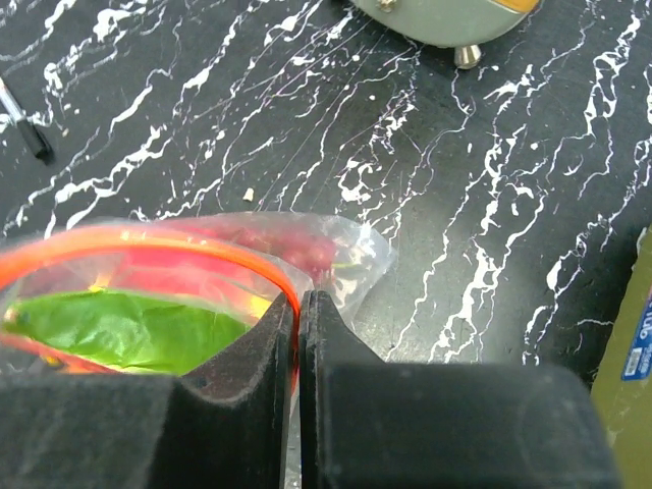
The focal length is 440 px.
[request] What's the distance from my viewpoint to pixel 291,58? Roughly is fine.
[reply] 433 mm.
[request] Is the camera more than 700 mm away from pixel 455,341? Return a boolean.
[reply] False
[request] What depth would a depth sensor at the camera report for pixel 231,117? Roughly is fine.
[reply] 412 mm.
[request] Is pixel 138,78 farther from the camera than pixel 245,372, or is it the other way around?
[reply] Pixel 138,78.
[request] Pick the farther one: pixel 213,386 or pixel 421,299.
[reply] Pixel 421,299.
